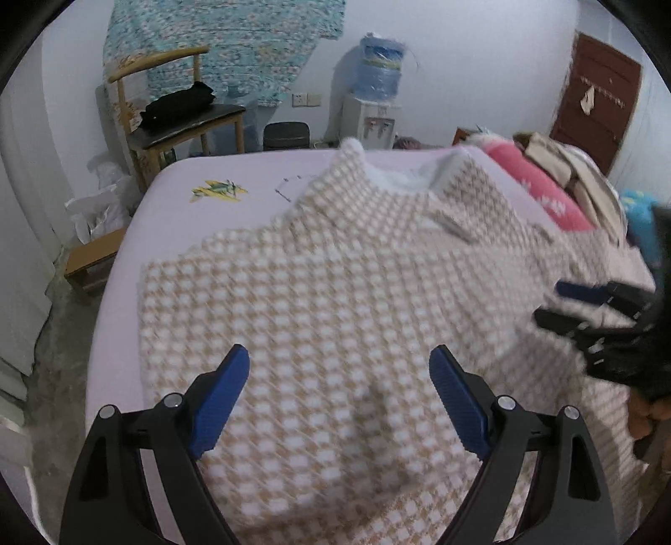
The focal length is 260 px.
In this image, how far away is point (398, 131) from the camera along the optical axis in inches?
55.92

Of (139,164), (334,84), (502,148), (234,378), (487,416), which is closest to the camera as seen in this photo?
(487,416)

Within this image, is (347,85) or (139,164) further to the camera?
(347,85)

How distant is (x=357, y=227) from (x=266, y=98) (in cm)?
137.2

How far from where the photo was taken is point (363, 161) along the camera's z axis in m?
0.25

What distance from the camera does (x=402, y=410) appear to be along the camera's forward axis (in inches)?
5.28

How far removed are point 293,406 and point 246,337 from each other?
0.05 m

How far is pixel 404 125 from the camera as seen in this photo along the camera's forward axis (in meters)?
1.40

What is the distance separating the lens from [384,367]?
0.15 m

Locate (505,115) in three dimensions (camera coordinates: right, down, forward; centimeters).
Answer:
(138.7, -136.1, 143.5)

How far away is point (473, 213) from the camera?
0.26 metres

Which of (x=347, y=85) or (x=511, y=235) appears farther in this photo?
(x=347, y=85)

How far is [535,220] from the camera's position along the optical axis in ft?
0.88

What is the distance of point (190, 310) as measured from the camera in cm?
15.5

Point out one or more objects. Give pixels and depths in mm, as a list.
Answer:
- blue bottle (379, 67): 1005 mm

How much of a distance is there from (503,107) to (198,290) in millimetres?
2328

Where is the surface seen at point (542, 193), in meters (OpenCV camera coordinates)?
(0.373, -0.159, 0.333)

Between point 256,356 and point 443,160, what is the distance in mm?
297
